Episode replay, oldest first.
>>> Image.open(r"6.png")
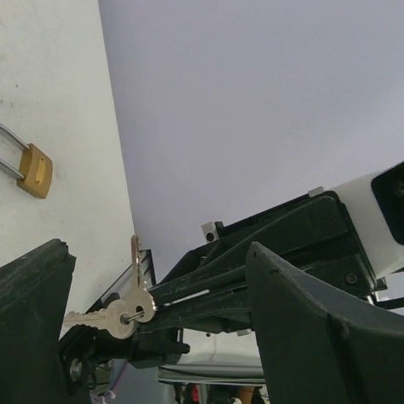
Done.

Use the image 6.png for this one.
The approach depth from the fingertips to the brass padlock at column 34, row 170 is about 23.4 centimetres.
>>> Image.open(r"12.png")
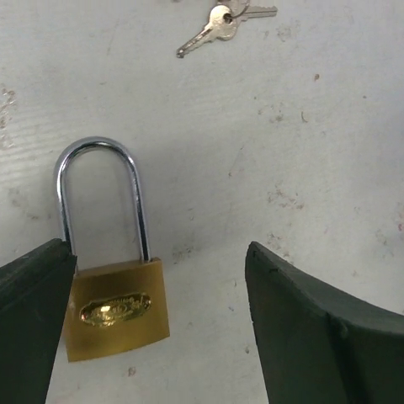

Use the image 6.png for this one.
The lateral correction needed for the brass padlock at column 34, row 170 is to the left.
